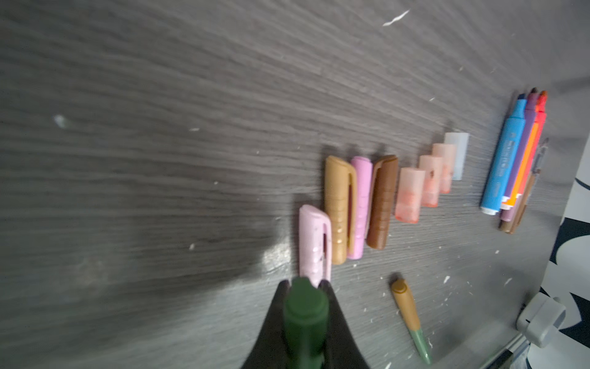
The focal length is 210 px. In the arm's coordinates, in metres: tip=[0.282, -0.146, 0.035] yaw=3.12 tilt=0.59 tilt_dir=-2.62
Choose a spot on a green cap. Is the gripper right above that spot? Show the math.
Green cap: pixel (306, 309)
Going straight down, the gripper lands at: (279, 268)
Offset right in the picture ≈ -0.013 m, ignoring height (the point only appears right of the landing spot because of the viewpoint)
Offset up in the picture ≈ 0.018 m, ignoring height (the point only appears below the landing spot because of the viewpoint)
Picture right, in the arm's axes = (cos(yaw), sin(yaw)) = (cos(3.12), sin(3.12)) = (-1.000, 0.022)
Picture up, in the arm's axes = (-sin(yaw), cos(yaw)) = (-0.022, -1.000)
Move = offset right × picture right + offset up × picture up = -0.013 × (-1.000, 0.022) + 0.018 × (-0.022, -1.000) = (0.013, -0.018) m
Goal = tip + move = (0.282, -0.146) + (0.013, -0.018) = (0.295, -0.164) m
Length of the move = √(0.013² + (-0.018)²) = 0.022 m
Lined up (within 0.02 m)? 0.022 ≥ 0.02, so no
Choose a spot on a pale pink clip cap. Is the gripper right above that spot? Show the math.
Pale pink clip cap: pixel (314, 223)
Going straight down, the gripper lands at: (279, 268)
Offset right in the picture ≈ 0.013 m
Offset up in the picture ≈ 0.026 m
Picture right, in the arm's axes = (cos(yaw), sin(yaw)) = (cos(3.12), sin(3.12)) = (-1.000, 0.022)
Picture up, in the arm's axes = (-sin(yaw), cos(yaw)) = (-0.022, -1.000)
Move = offset right × picture right + offset up × picture up = 0.013 × (-1.000, 0.022) + 0.026 × (-0.022, -1.000) = (-0.014, -0.026) m
Goal = tip + move = (0.282, -0.146) + (-0.014, -0.026) = (0.268, -0.172) m
Length of the move = √((-0.014)² + (-0.026)²) = 0.030 m
Lined up (within 0.02 m)? 0.030 ≥ 0.02, so no
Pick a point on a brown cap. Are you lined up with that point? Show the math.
Brown cap: pixel (386, 167)
Going straight down, the gripper lands at: (279, 268)
Offset right in the picture ≈ 0.067 m
Offset up in the picture ≈ 0.049 m
Picture right, in the arm's axes = (cos(yaw), sin(yaw)) = (cos(3.12), sin(3.12)) = (-1.000, 0.022)
Picture up, in the arm's axes = (-sin(yaw), cos(yaw)) = (-0.022, -1.000)
Move = offset right × picture right + offset up × picture up = 0.067 × (-1.000, 0.022) + 0.049 × (-0.022, -1.000) = (-0.068, -0.048) m
Goal = tip + move = (0.282, -0.146) + (-0.068, -0.048) = (0.214, -0.194) m
Length of the move = √((-0.068)² + (-0.048)²) = 0.083 m
Lined up (within 0.02 m)? 0.083 ≥ 0.02, so no
